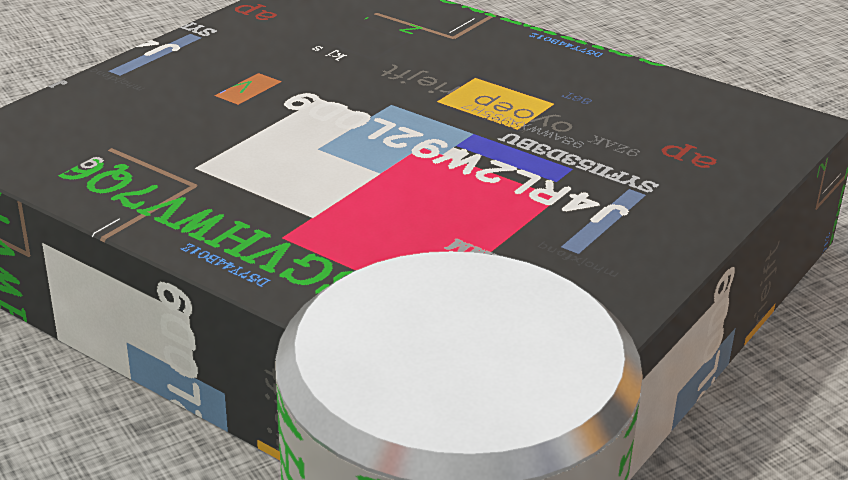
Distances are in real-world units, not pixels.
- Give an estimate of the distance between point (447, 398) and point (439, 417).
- 0.6 centimeters
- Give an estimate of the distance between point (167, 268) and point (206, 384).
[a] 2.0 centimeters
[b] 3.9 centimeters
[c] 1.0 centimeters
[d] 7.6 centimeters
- [b] 3.9 centimeters
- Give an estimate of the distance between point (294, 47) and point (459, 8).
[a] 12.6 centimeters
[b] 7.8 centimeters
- [b] 7.8 centimeters
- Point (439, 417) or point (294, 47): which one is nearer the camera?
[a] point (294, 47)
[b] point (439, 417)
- [b] point (439, 417)
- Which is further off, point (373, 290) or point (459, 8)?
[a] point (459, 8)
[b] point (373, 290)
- [a] point (459, 8)
